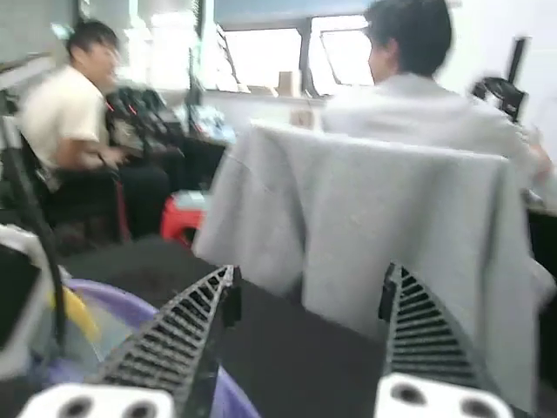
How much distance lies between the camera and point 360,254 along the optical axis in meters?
0.564

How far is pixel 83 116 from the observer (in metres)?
1.528

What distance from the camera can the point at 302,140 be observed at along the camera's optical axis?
601 millimetres

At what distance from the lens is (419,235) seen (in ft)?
1.765

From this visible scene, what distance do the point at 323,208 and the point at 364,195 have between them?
0.065 meters

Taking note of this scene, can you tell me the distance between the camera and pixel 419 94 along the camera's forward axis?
700 mm

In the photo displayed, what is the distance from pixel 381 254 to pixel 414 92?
32.3 cm

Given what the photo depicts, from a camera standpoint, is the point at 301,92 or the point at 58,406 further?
the point at 301,92

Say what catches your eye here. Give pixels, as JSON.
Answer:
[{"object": "pouch", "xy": [113, 304]}]

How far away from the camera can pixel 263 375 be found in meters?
0.410

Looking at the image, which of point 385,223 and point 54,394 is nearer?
point 54,394

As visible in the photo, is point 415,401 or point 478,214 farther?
point 478,214

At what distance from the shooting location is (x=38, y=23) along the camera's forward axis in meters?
2.268

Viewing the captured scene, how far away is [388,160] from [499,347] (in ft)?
0.927

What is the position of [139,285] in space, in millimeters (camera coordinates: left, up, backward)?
(195, -119, -580)

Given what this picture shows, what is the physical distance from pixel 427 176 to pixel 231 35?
6.922 feet

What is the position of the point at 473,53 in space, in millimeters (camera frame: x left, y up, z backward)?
(-946, 709, -1871)

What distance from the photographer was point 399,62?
0.759m
